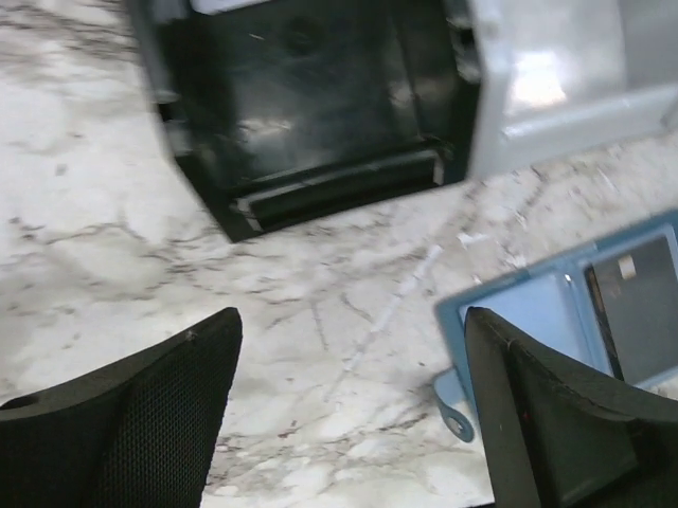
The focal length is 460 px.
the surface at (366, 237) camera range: 0.257 m.
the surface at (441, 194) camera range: 0.254 m.
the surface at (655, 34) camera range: 0.218 m.
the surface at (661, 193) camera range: 0.257 m.
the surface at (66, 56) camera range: 0.238 m.
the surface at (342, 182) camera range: 0.208 m.
